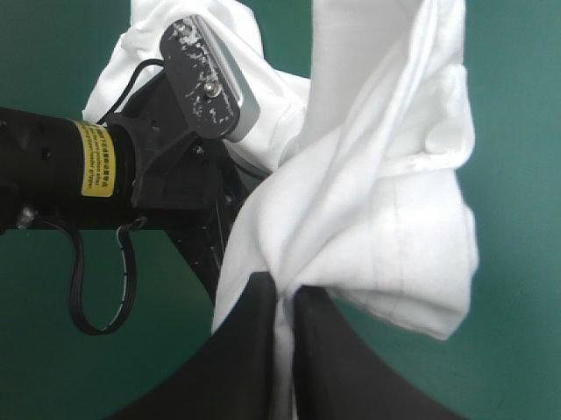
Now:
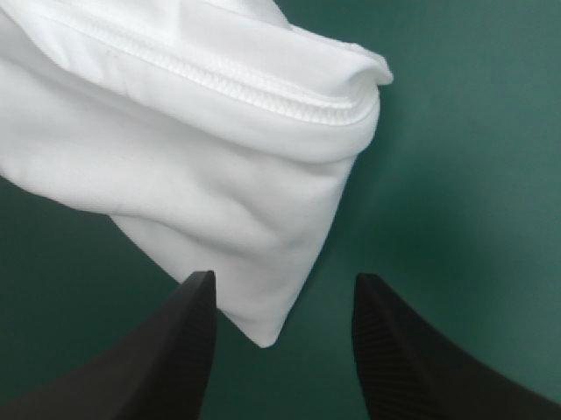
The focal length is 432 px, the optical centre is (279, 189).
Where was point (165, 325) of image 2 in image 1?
on the gripper
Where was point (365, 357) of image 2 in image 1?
on the gripper
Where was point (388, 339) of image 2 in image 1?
on the gripper
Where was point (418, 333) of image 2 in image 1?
on the gripper
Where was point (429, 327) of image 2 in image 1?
on the gripper
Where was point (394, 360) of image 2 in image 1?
on the gripper
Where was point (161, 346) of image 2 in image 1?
on the gripper
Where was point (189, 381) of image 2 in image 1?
on the gripper
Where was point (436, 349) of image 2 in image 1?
on the gripper
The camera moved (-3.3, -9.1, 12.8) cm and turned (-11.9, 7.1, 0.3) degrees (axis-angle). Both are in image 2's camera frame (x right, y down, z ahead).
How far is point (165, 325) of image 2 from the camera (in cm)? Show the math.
In image 1: it moves with the camera, so can't triangulate
Estimated depth ≈ 8.9 cm
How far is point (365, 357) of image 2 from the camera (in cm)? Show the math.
In image 1: it moves with the camera, so can't triangulate
Estimated depth ≈ 10.6 cm
